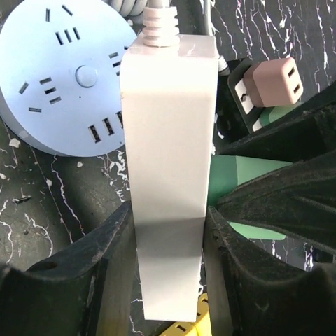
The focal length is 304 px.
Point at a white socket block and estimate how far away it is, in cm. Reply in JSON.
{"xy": [168, 140], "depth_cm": 10.4}
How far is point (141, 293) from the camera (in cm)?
28.2
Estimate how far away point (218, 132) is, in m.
0.336
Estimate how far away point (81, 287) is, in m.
0.058
